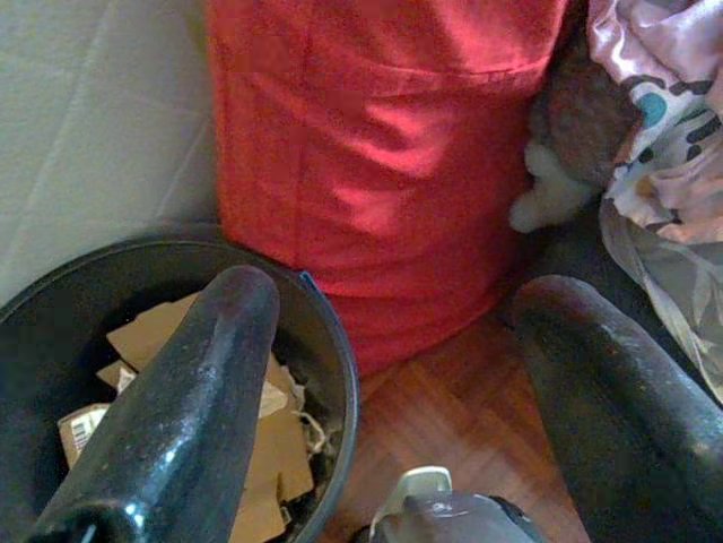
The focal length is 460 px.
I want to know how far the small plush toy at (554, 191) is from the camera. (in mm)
524 mm
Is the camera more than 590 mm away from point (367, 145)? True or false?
false
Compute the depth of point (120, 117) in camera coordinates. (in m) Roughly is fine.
0.32 m
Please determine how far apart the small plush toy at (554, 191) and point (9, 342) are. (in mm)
547 mm
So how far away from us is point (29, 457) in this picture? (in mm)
386 mm
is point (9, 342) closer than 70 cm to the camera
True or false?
true
